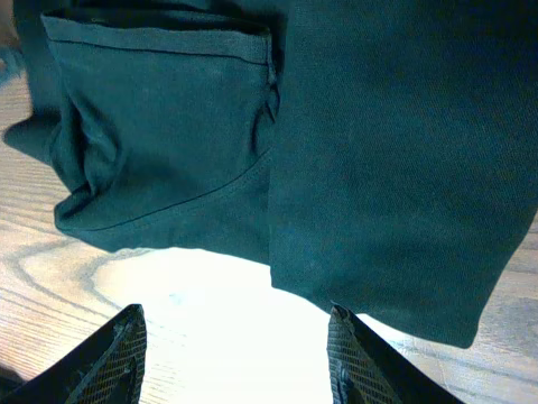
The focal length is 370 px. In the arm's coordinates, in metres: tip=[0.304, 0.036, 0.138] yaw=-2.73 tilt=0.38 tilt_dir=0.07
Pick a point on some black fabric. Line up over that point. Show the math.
Black fabric: pixel (324, 138)
Spot straight below the gripper: (310, 210)
Gap right in the picture ≈ 0.004 m
Gap up in the picture ≈ 0.037 m
Picture right, in the arm's axes = (cos(yaw), sin(yaw)) = (cos(-2.73), sin(-2.73)) = (-0.916, -0.400)
Picture up, in the arm's axes = (-sin(yaw), cos(yaw)) = (0.400, -0.916)
Move = gap right × picture right + gap up × picture up = 0.004 × (-0.916, -0.400) + 0.037 × (0.400, -0.916) = (0.011, -0.035) m
Goal = tip + move = (0.304, 0.036) + (0.011, -0.035) = (0.315, 0.001) m
Distance to move = √(0.011² + (-0.035)²) = 0.037 m
Lined up before the move (within 0.02 m)? 0.037 ≥ 0.02, so no
